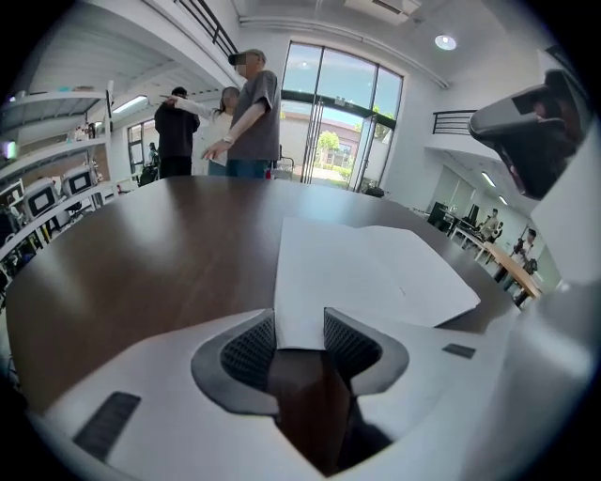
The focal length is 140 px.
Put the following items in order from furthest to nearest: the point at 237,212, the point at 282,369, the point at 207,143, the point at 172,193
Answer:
the point at 207,143, the point at 172,193, the point at 237,212, the point at 282,369

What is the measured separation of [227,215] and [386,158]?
502.2 centimetres

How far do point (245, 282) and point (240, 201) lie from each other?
257 mm

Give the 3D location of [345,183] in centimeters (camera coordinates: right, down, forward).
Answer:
(145.8, -181.1, 414.9)

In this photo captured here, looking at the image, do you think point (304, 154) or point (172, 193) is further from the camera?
point (304, 154)

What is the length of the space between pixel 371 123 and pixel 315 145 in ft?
5.172

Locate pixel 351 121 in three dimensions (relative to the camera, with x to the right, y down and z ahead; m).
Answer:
(1.479, -3.345, 3.117)

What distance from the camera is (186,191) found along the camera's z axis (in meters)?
0.370

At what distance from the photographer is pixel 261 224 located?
0.870 feet

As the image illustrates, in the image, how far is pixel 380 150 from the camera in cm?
347.9

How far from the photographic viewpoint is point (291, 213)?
0.322m

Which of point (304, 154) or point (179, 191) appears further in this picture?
point (304, 154)

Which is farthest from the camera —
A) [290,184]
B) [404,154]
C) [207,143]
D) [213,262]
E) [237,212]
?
[404,154]

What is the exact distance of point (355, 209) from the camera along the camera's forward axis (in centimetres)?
41.7

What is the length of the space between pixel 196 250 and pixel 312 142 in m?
4.253

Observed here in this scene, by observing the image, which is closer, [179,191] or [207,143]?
[179,191]

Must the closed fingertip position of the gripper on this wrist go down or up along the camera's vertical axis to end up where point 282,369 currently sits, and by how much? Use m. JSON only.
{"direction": "down", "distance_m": 0.088}

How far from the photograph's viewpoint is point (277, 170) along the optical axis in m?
3.113

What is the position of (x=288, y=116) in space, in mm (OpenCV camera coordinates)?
(-261, -3276, 2978)

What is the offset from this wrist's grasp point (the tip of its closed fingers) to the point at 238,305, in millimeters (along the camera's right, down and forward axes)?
(-69, 13, 21)

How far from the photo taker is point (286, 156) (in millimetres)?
3566

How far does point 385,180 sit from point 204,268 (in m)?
4.857

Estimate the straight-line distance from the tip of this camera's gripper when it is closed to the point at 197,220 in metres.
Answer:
0.265

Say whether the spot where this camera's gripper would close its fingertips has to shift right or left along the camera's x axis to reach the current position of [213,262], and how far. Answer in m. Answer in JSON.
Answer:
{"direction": "left", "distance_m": 0.120}

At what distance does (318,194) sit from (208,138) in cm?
377.1

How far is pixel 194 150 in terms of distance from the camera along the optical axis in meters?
2.613

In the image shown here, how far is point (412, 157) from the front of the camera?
128.13 inches
